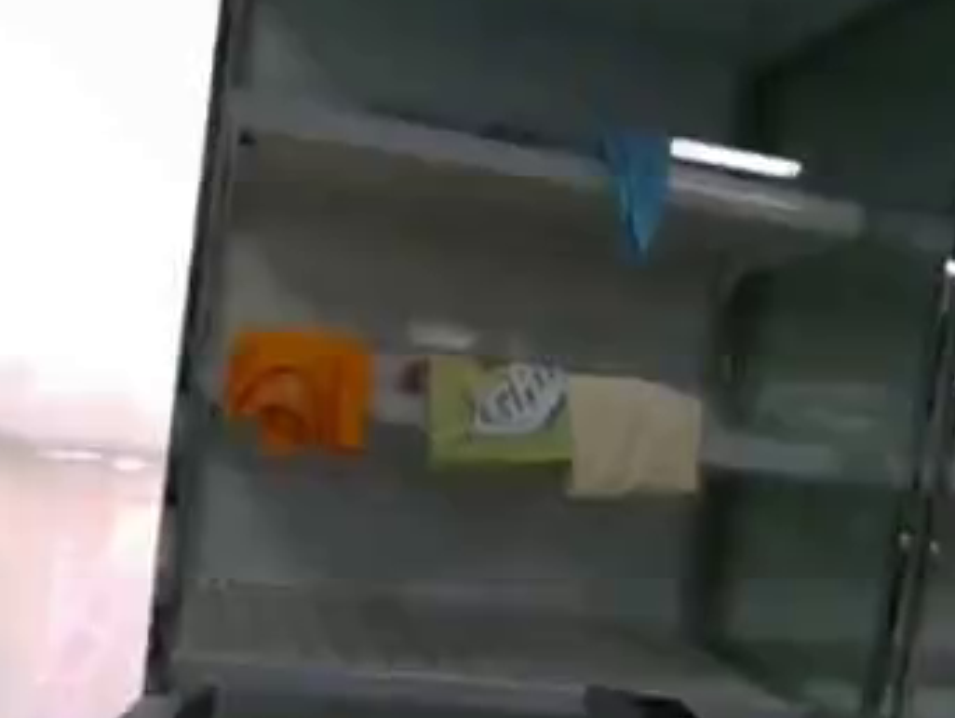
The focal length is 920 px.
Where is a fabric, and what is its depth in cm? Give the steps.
Pixel: (635, 417)
Endpoints: (635, 378), (635, 493)
Apparent size = 493 − 378 = 115 px
Real size ≈ 15.3 cm
Depth = focal length × real size / apparent size = 920 × 15.3 / 115 = 122.4 cm
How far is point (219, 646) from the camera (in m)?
1.213
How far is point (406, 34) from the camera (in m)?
1.547
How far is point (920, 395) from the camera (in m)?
1.174
